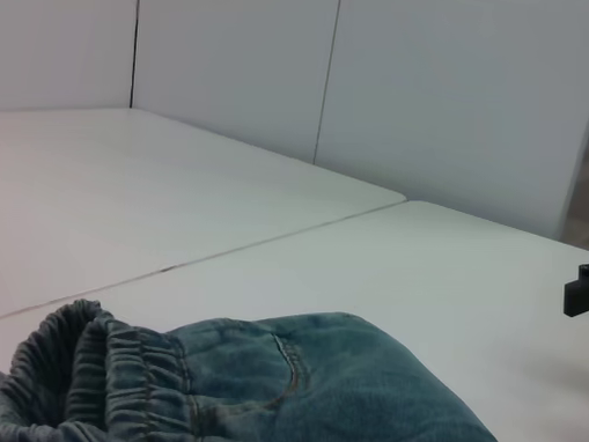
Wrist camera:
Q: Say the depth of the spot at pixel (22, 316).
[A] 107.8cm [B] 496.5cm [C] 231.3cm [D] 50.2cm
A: D
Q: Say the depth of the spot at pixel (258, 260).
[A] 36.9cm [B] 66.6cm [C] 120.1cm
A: B
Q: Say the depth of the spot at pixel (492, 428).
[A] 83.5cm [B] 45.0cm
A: B
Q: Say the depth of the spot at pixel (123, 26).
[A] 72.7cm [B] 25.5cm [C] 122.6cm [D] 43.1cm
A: C
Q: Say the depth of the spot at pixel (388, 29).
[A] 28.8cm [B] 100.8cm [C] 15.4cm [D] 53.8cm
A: B
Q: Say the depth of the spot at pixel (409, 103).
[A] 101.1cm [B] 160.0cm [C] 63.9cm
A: A
